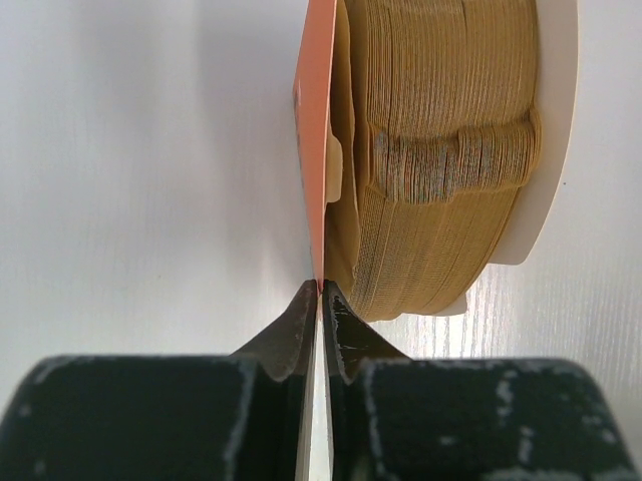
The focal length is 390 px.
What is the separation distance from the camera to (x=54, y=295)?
0.209 metres

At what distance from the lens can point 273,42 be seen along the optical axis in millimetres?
207

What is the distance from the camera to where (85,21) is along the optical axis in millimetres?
201

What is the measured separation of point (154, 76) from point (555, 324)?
26.3 cm

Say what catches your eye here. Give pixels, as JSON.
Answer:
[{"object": "tan filters", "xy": [431, 150]}]

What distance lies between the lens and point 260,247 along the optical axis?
214 mm

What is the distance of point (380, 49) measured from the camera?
112mm

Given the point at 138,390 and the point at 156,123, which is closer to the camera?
the point at 138,390

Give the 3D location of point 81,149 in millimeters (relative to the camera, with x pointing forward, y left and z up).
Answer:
(205, 128, 50)

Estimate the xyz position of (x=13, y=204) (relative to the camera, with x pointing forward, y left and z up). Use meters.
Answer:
(0.205, 0.164, 0.021)

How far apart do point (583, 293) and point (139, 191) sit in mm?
257

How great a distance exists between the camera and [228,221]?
0.212 metres

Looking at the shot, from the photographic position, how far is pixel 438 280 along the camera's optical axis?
6.56 inches

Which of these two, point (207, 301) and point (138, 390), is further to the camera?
point (207, 301)

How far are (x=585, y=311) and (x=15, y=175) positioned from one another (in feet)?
1.068

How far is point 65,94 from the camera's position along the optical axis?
0.203 metres

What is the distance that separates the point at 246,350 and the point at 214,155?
0.489 feet
